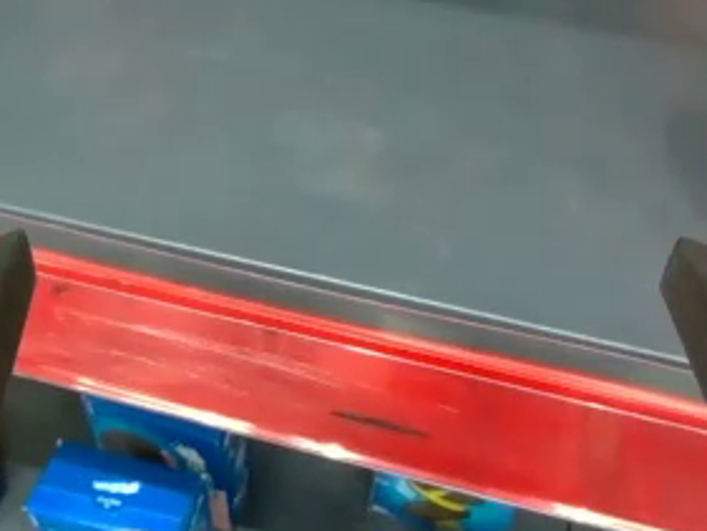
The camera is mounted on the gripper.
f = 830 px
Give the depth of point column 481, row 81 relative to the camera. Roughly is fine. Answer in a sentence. By my estimate, point column 481, row 81 is 24 cm from the camera.
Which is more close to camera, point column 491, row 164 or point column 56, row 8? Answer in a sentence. For point column 491, row 164 versus point column 56, row 8, closer to the camera is point column 491, row 164.
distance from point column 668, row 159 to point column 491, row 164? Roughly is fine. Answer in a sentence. Measured in 3D, the distance from point column 668, row 159 to point column 491, row 164 is 5 cm.
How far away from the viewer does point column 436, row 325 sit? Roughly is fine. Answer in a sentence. In this image, the depth of point column 436, row 325 is roughly 18 cm.
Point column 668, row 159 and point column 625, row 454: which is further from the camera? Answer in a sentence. From the camera's viewpoint, the farther of point column 668, row 159 and point column 625, row 454 is point column 668, row 159.
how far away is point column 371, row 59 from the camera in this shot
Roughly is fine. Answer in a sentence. The depth of point column 371, row 59 is 24 cm.
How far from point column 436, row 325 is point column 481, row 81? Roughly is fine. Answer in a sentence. Point column 436, row 325 lies at a distance from point column 481, row 81 of about 9 cm.
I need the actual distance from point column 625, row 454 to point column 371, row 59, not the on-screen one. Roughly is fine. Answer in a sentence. distance from point column 625, row 454 to point column 371, row 59 is roughly 13 cm
